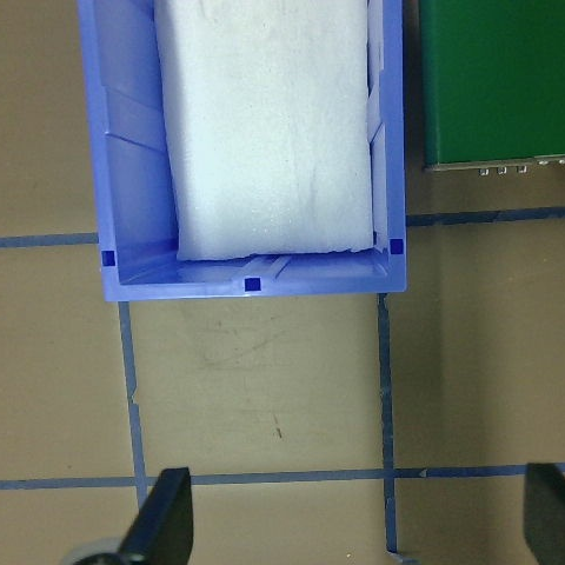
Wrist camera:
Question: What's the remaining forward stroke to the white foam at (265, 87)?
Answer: 0.304 metres.

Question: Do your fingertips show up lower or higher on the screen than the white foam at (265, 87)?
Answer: Lower.

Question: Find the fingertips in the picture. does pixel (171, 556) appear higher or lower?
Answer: Lower.

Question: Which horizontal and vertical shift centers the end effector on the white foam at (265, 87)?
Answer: Left by 0.052 metres; up by 0.184 metres.

